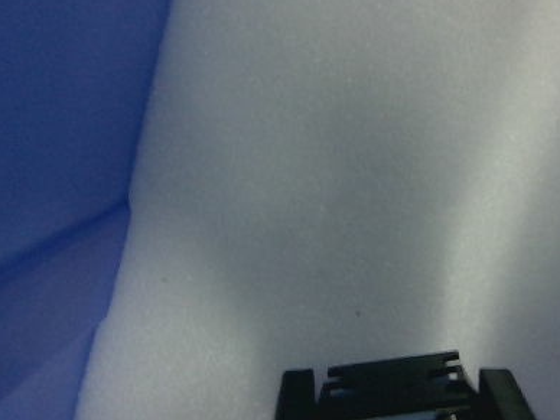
Compared with the jaws, the white foam sheet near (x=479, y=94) is off to the right.
Only counting the approach direction, the white foam sheet is forward of the fingertip plane by 2 centimetres.
Judging by the wrist camera, the tool tip reaches alignment with the white foam sheet by moving up.
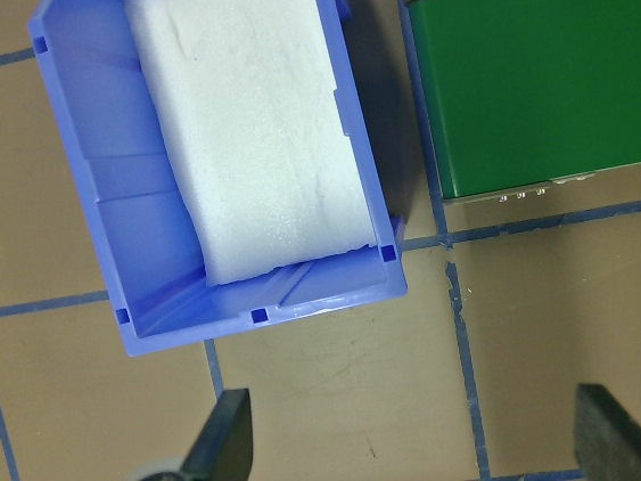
Compared with the jaws, the white foam sheet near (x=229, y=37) is off to the left.
Only counting the approach direction, the white foam sheet is forward of the fingertip plane by 30 centimetres.
Judging by the wrist camera, the tool tip reaches alignment with the white foam sheet by moving up.
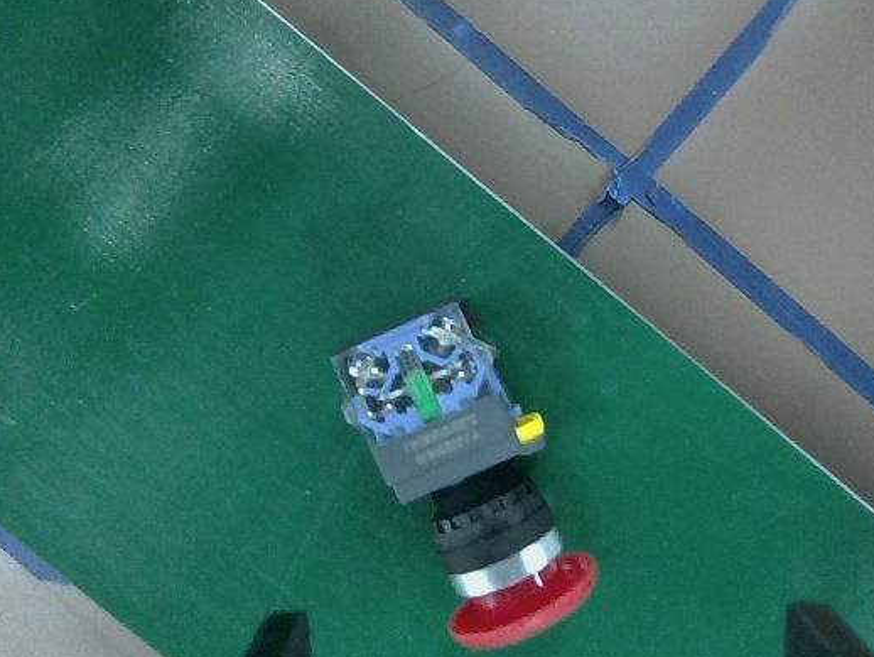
Only counting the approach direction, the yellow button is forward of the fingertip plane by 4 centimetres.
Judging by the wrist camera, the tool tip reaches alignment with the yellow button by moving up.
